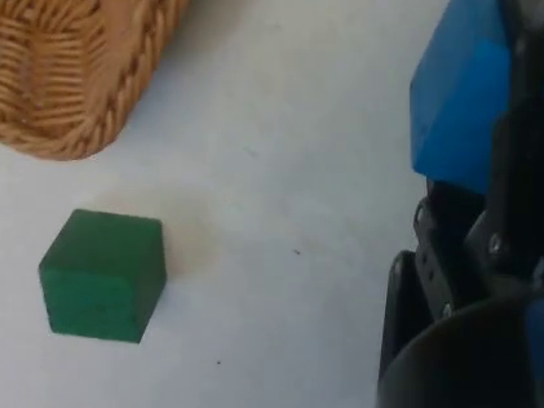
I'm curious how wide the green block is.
Roughly 7.3cm.
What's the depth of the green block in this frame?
Roughly 41.2cm.
